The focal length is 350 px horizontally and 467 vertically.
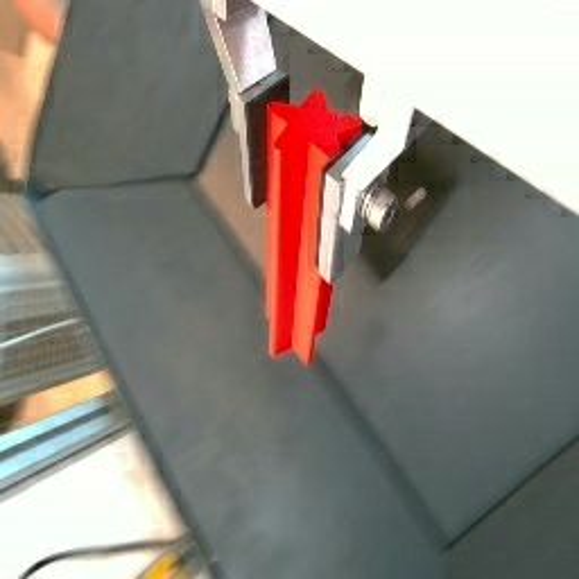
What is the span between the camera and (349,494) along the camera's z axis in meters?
0.402

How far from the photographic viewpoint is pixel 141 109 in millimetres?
490

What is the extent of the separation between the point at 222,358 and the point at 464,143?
0.330m

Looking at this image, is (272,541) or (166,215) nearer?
(272,541)

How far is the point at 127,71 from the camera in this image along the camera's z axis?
46.7 cm

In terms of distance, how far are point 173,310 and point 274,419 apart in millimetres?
171

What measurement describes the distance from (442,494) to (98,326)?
0.444 metres

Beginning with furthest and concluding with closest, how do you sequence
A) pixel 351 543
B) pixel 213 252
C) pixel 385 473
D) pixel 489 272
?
1. pixel 213 252
2. pixel 385 473
3. pixel 351 543
4. pixel 489 272

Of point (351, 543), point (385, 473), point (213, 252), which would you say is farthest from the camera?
point (213, 252)

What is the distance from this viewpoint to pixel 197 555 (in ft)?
1.253

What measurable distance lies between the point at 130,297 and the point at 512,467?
47.2 cm

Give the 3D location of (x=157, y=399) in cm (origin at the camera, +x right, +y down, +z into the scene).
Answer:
(-15.3, 10.0, 42.7)

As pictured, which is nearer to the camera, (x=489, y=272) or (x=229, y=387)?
(x=489, y=272)

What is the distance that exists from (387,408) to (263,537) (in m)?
0.179

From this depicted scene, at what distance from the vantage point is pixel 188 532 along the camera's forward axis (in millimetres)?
387

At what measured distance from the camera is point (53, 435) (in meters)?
0.411

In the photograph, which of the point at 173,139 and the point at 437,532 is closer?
the point at 437,532

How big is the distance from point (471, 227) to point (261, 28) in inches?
12.45

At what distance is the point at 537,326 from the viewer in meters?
0.341

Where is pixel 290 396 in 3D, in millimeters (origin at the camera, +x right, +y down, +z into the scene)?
(9, 100, 436)

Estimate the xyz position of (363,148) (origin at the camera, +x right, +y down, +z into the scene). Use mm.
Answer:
(24, -32, 106)

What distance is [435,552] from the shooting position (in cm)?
38.8

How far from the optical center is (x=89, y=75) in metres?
0.463
